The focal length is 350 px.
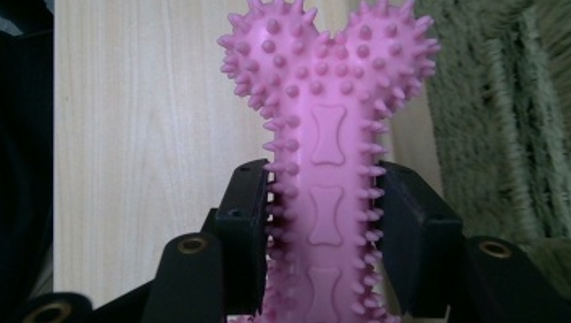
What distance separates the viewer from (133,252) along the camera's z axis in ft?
0.717

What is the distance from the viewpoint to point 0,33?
0.339 metres

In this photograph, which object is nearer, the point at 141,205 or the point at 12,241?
the point at 141,205

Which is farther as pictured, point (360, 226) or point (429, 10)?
point (429, 10)

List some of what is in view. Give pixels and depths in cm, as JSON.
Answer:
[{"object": "pink spiked bone toy", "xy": [325, 168], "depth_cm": 7.5}]

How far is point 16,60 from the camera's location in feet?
1.068

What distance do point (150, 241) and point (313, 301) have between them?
17.2 centimetres

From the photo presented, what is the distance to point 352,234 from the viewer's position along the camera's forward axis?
0.074m

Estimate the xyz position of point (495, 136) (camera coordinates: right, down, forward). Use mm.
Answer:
(93, -11, 153)

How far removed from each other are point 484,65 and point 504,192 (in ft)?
0.188

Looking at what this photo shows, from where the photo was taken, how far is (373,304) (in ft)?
0.248

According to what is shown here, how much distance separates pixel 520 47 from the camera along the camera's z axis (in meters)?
0.133

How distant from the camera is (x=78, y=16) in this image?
245mm

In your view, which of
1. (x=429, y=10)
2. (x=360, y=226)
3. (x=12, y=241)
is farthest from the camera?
(x=12, y=241)

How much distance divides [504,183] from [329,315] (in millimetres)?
116

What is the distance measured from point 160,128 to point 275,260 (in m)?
0.174

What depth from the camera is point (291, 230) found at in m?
0.076

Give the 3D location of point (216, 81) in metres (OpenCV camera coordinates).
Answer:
(-0.045, -0.052, 0.230)
